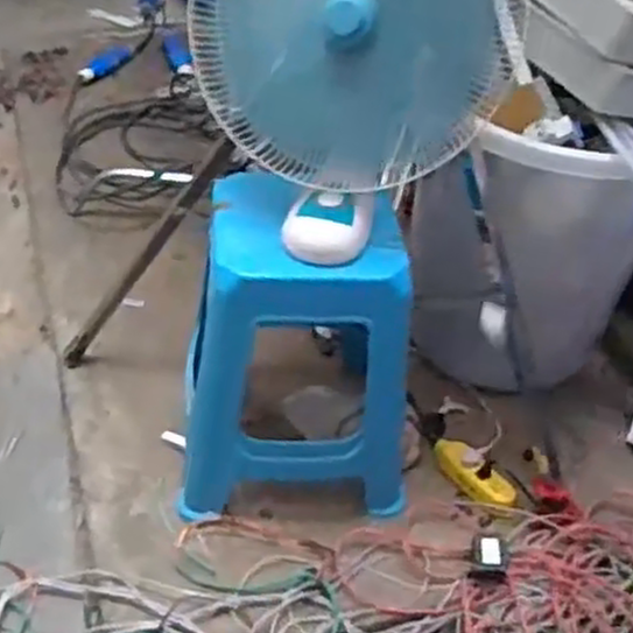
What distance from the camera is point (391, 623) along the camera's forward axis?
4.330 feet

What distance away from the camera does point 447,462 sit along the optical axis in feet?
4.877

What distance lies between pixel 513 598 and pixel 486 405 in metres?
0.377

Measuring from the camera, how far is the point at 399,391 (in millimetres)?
1307

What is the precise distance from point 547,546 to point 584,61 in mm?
773

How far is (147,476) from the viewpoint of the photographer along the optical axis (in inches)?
58.67

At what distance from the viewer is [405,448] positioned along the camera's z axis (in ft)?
5.213

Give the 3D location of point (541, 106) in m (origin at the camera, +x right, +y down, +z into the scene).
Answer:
(0.343, -0.319, 1.356)

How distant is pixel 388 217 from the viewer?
128.6cm

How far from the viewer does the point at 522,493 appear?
1502mm

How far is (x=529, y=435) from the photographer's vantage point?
5.013 feet

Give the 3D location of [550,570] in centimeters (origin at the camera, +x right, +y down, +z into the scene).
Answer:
(37.6, 41.1, 140.2)

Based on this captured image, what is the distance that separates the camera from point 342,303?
120.7cm

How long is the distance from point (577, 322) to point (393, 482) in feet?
1.447

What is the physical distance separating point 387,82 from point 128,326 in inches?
32.12

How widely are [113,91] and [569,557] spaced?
1880 mm

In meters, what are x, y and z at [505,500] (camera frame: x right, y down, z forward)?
(0.310, 0.305, 1.437)

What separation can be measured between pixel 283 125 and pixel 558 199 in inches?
17.47
